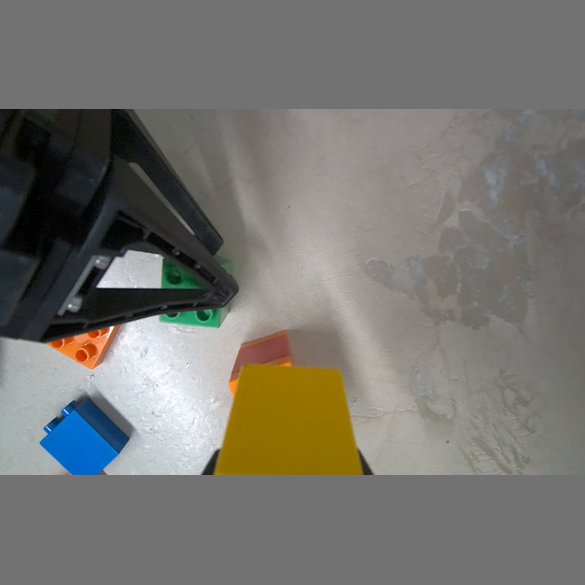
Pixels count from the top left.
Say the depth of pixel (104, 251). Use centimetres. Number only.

10.2

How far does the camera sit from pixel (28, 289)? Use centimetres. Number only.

9.8

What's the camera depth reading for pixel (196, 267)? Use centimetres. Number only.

14.2

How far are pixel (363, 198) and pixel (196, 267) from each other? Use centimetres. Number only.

11.7

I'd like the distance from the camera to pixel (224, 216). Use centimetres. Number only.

19.6

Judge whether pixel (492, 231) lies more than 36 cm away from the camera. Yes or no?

No

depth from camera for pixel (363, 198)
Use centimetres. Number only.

20.1

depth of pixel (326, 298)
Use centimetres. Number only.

20.8

